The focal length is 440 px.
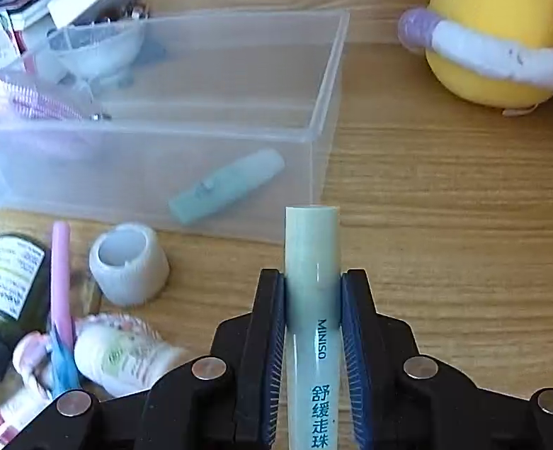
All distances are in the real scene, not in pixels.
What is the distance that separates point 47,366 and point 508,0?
0.32m

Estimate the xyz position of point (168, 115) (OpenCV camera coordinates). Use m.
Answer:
(-0.088, -0.087, 0.341)

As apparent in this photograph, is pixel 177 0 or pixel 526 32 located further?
pixel 177 0

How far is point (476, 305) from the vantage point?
190mm

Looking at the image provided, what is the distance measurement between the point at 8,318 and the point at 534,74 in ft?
1.01

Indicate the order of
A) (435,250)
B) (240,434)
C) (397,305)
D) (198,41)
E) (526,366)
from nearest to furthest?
(240,434) < (526,366) < (397,305) < (435,250) < (198,41)

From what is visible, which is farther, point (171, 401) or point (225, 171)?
point (225, 171)

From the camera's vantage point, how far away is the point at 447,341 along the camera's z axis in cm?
17.9

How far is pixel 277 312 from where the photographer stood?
103 millimetres

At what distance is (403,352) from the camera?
8.5 cm

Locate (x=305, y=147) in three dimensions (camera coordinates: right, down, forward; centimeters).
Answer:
(1.2, -3.2, 18.3)

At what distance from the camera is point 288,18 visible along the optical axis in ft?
0.95

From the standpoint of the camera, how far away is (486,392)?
7.1 centimetres

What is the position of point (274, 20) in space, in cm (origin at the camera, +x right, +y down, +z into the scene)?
(-0.3, -14.7, 29.3)

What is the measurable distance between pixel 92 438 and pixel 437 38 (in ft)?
0.89

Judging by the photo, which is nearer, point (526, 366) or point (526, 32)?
point (526, 366)

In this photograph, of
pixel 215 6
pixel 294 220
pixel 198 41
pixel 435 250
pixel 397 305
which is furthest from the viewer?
pixel 215 6

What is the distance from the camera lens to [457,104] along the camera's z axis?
12.43 inches

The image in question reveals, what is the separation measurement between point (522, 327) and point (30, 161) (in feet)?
0.92

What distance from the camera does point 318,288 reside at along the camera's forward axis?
115 mm

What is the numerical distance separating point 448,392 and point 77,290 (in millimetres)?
192

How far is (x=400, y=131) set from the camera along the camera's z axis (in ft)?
0.97

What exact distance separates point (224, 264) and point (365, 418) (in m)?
0.16
